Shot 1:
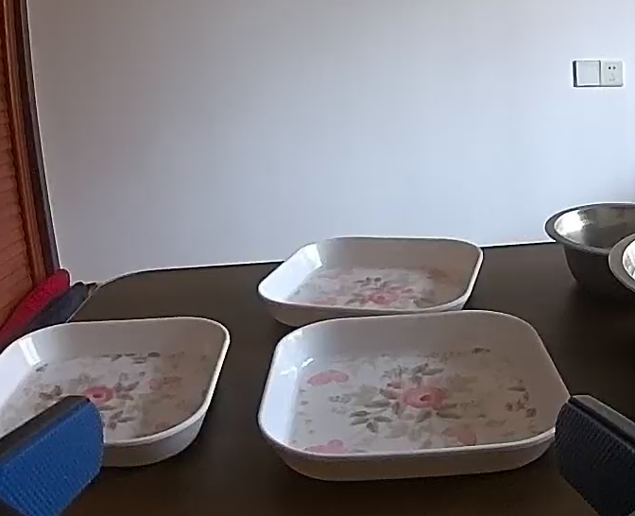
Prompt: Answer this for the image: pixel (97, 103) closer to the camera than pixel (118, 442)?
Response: No

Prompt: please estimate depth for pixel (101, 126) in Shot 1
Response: Roughly 217 cm

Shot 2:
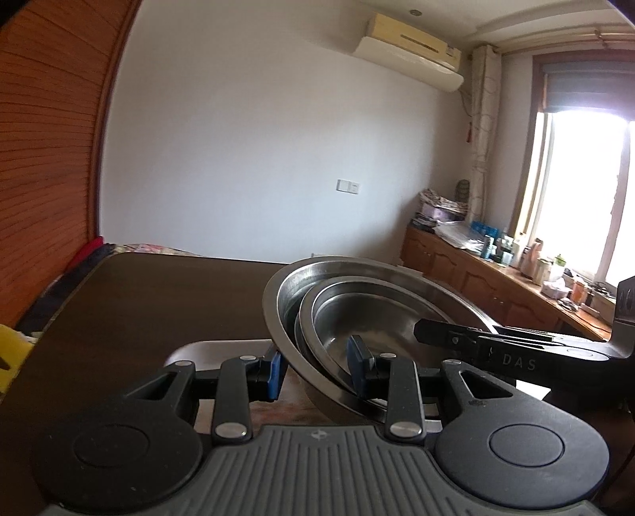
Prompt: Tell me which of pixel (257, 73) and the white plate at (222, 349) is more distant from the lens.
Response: Pixel (257, 73)

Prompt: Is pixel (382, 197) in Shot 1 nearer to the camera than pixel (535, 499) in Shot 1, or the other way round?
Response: Pixel (535, 499) in Shot 1

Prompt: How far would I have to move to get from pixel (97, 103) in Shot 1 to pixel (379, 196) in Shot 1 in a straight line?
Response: Roughly 94 cm

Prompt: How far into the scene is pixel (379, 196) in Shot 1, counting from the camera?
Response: Roughly 216 cm

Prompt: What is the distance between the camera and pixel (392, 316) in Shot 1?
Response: Roughly 41 cm

